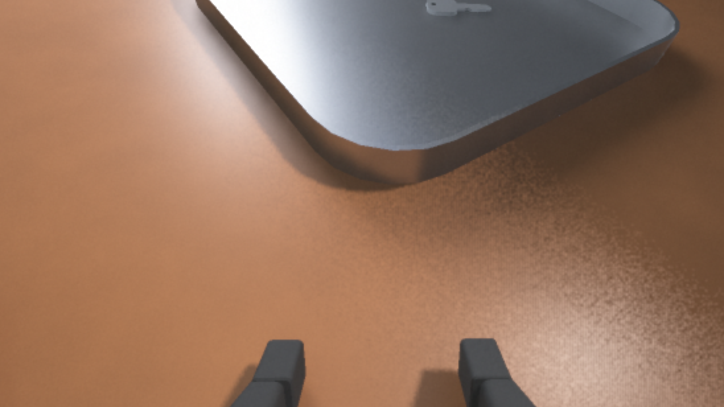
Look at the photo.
Prompt: Tell me the distance between the camera and the spot at pixel (198, 341).
Response: 0.127 metres

Prompt: Nearer to camera: the key at (452, 7), or the tray at (427, 60)?
Response: the tray

Prompt: For this image, determine the depth of the spot at pixel (459, 185).
Response: 0.170 metres

Prompt: What depth would a depth sensor at the camera report for the spot at pixel (344, 189)?
Response: 0.168 metres

